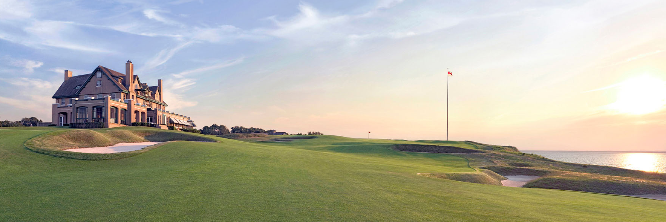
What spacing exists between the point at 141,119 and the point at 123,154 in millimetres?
44107

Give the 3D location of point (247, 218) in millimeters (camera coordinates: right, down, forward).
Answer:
(-2584, 3286, 10270)

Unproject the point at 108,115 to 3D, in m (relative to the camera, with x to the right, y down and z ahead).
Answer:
(-33.59, 0.76, 51.69)

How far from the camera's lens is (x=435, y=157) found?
39.0 metres

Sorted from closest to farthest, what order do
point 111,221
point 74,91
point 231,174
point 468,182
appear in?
point 111,221 → point 231,174 → point 468,182 → point 74,91

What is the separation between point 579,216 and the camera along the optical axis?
12074 millimetres

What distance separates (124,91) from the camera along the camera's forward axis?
2294 inches

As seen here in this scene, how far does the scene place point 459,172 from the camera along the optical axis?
1024 inches

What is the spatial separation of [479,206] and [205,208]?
1016 centimetres

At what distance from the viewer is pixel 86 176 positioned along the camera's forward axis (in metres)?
16.8

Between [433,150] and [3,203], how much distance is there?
4233cm

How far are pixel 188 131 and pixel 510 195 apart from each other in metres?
53.8

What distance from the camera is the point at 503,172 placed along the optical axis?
33625 millimetres

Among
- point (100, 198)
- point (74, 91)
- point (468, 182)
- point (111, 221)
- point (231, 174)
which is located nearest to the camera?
point (111, 221)

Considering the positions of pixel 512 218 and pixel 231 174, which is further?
pixel 231 174

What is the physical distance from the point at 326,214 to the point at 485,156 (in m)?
36.2

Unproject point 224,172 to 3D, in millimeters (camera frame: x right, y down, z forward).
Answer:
(-5487, 3162, 17206)

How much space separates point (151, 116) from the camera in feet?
213

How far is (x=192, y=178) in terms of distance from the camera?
1579 cm

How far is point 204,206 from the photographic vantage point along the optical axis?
1155 centimetres

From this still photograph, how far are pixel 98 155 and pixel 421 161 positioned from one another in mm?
28247

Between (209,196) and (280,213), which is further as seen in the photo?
(209,196)

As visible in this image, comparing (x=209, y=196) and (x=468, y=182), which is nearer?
(x=209, y=196)
